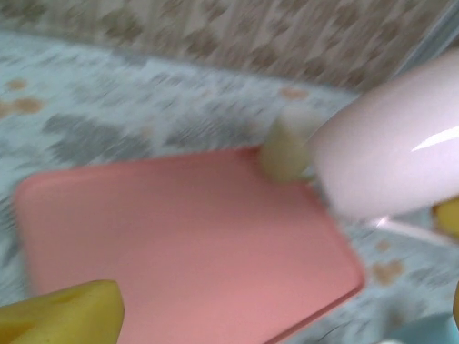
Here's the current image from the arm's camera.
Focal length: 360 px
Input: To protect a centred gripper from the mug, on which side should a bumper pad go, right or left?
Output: right
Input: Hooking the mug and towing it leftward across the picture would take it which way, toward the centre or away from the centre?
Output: toward the centre
